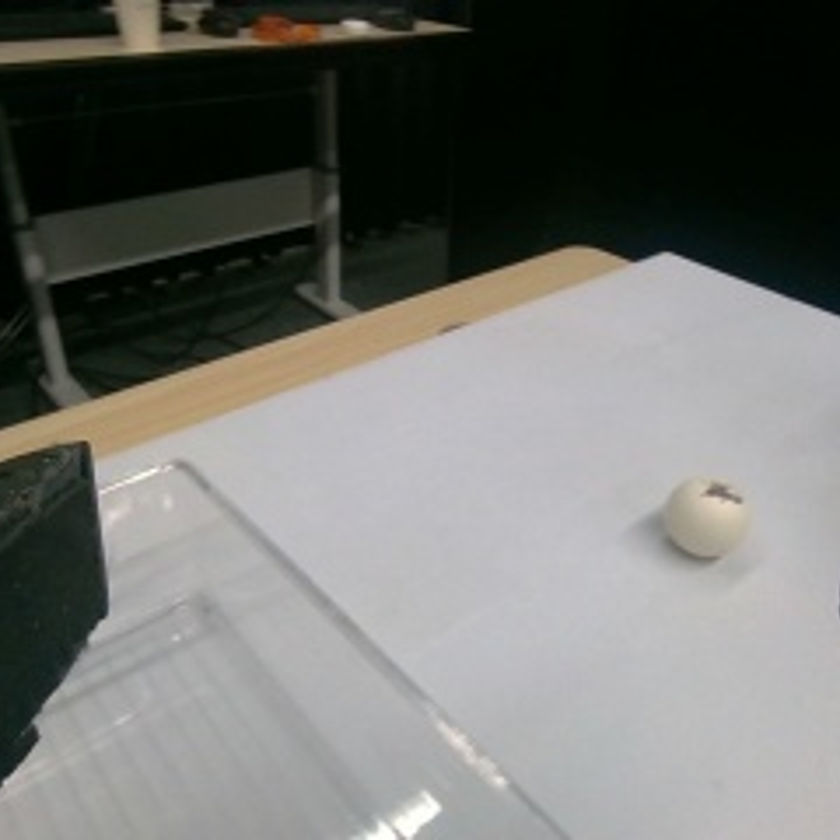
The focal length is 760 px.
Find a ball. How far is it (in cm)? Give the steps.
Position in the image: (708, 519)
Opposite edges: (663, 518), (750, 518)
Size in pixels = 750 − 663 = 87 px
Physical size ≈ 4.1 cm
Distance from the camera = focal length × physical size ÷ size in pixels = 760 × 4.1 ÷ 87 = 35.8 cm
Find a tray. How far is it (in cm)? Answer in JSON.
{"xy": [190, 509], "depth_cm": 32.6}
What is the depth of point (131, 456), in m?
0.443
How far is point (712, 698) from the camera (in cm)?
32.0
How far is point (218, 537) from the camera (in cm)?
37.9
